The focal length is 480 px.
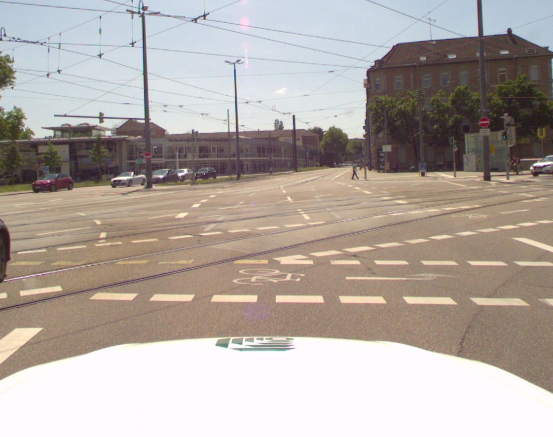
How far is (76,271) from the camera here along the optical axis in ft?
22.1

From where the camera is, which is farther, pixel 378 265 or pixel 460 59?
pixel 460 59

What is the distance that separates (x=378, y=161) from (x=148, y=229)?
6583 centimetres

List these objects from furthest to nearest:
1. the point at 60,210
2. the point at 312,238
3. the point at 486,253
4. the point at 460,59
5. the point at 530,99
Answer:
the point at 460,59, the point at 530,99, the point at 60,210, the point at 312,238, the point at 486,253

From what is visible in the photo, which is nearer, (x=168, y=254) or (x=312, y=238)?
(x=168, y=254)

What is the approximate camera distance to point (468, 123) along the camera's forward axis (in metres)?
69.9

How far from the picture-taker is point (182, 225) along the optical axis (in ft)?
38.7

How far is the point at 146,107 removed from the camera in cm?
3570

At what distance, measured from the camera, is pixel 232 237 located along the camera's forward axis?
9.66 metres

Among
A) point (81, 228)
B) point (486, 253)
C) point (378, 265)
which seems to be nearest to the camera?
point (378, 265)

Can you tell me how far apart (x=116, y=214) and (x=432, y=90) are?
209 ft

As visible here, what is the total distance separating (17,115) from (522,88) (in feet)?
205

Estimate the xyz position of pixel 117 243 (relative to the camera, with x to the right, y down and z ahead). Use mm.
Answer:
(-3097, 457, 9184)

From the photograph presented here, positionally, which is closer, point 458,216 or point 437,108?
point 458,216

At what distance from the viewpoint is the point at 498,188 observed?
77.9 ft

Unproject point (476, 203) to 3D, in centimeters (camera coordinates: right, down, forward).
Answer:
(617, -51, 1542)

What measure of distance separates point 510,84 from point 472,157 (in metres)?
16.3

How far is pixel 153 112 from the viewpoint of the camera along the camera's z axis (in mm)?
36056

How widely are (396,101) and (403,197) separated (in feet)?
171

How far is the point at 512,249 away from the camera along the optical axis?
26.8ft

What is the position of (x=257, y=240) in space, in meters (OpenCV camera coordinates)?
(-0.41, 0.38, 9.13)

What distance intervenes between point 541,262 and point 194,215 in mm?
9403

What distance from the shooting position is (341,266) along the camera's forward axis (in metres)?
6.84
